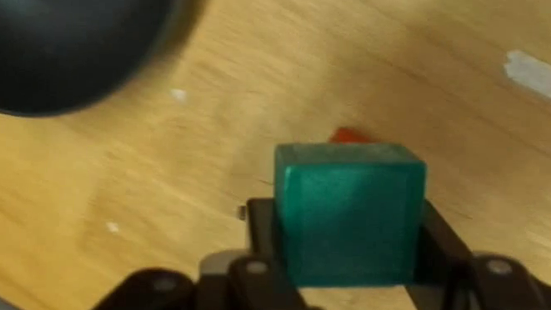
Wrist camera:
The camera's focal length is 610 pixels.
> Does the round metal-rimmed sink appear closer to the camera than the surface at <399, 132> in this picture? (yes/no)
I don't see the round metal-rimmed sink anywhere in the frame.
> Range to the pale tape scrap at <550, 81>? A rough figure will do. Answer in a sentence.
Seen from the camera, the pale tape scrap at <550, 81> lies at a depth of 29 cm.
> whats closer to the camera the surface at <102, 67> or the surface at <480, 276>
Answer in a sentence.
Of the surface at <102, 67> and the surface at <480, 276>, the one in front from the camera's view is the surface at <480, 276>.
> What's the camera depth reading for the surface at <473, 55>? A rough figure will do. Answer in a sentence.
By my estimate, the surface at <473, 55> is 30 cm from the camera.
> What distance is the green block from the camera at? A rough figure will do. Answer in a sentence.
The green block is at a depth of 15 cm.
